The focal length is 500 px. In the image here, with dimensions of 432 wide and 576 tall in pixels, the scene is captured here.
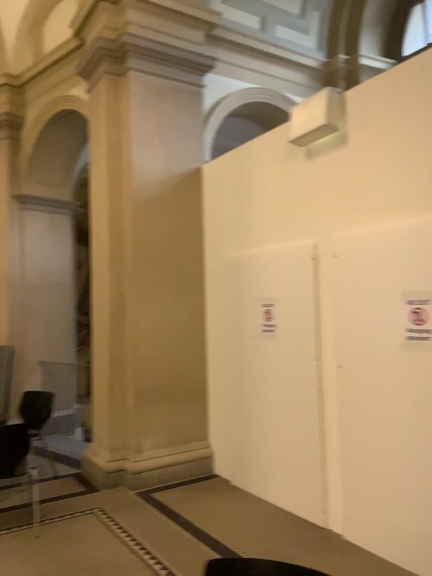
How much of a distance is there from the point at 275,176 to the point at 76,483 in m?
3.21

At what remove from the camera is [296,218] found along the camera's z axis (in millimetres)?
3953

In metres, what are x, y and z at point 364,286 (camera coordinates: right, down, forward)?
(1.00, -0.01, 3.33)

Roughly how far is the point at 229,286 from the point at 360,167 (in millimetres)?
1752

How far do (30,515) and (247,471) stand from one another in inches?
71.3

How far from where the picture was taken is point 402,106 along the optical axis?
3124 millimetres

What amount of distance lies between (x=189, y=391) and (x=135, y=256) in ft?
4.74

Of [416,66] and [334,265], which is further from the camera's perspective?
[334,265]

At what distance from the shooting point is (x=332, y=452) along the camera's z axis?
3575mm

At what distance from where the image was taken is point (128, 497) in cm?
425

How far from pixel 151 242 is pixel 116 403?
1.59 metres

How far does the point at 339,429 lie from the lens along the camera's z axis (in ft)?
11.6

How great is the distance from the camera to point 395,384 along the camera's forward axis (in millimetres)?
3111

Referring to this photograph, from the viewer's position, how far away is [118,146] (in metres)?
4.91

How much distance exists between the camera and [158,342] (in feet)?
15.9

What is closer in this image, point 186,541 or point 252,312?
point 186,541

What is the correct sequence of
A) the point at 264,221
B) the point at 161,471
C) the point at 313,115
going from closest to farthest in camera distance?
the point at 313,115, the point at 264,221, the point at 161,471

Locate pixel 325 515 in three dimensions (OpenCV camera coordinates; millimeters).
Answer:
(788, 1645, 3614)

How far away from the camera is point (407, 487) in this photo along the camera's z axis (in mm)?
3029

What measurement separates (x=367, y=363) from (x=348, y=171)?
134 centimetres

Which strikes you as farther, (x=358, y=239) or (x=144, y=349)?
(x=144, y=349)

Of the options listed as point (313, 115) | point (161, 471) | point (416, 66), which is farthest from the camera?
point (161, 471)

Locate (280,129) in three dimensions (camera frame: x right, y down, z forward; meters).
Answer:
(0.53, -1.29, 4.05)
